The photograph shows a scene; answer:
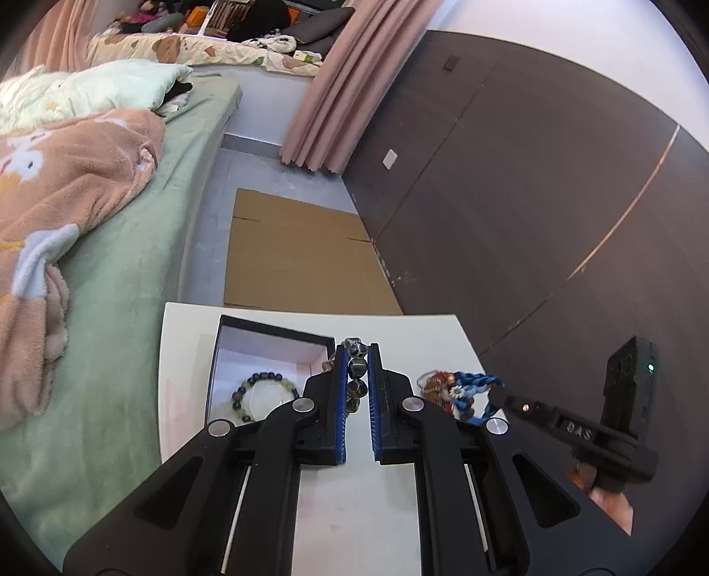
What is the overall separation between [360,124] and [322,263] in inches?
36.38

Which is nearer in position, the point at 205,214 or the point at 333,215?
the point at 205,214

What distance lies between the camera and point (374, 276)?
1208mm

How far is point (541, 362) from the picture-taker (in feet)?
1.96

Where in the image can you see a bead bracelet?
[262, 394]

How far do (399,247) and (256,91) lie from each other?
3.924 ft

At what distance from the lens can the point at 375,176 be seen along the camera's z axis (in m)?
1.41

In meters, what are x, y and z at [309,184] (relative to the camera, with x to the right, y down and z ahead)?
(-0.264, -0.587, 1.523)

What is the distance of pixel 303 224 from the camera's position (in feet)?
4.02

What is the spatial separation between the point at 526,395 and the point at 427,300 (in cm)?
51.7

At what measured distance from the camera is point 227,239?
951mm

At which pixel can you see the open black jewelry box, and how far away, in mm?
(275, 332), 232 mm

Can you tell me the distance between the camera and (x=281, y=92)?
1241 millimetres

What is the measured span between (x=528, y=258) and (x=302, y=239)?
884 mm

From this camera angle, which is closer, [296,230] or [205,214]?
[205,214]

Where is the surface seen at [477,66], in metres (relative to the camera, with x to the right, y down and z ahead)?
(0.531, -0.947, 0.807)

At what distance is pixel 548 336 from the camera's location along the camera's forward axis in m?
0.59

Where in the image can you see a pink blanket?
[75, 177]

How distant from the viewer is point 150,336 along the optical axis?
0.22 metres

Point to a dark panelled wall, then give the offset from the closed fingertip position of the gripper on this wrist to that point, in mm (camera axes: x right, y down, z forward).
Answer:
[531, 177], offset (545, -365, 531)

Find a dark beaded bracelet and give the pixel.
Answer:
[356, 367]

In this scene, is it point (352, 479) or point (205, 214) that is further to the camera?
point (205, 214)
